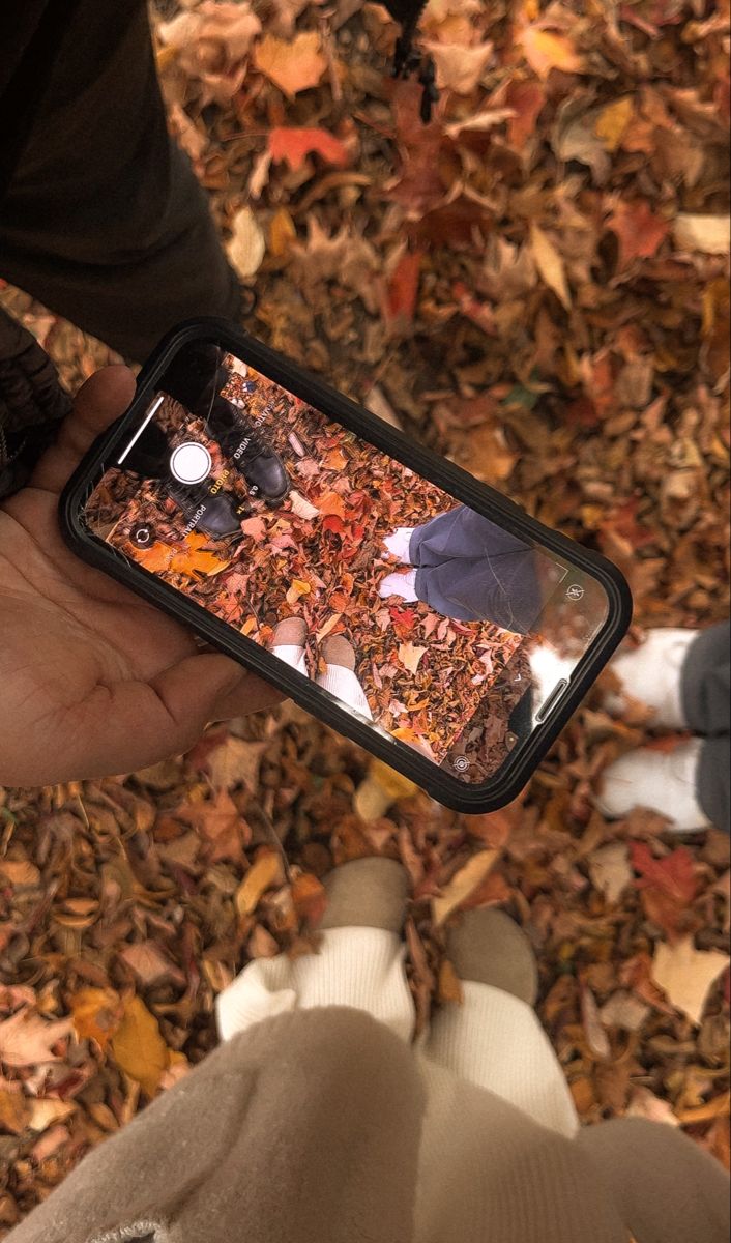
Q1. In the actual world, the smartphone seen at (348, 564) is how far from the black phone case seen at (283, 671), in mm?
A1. 35 mm

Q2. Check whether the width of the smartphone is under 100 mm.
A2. yes

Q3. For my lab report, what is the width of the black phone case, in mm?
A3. 75 mm

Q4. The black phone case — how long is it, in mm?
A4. 145 mm

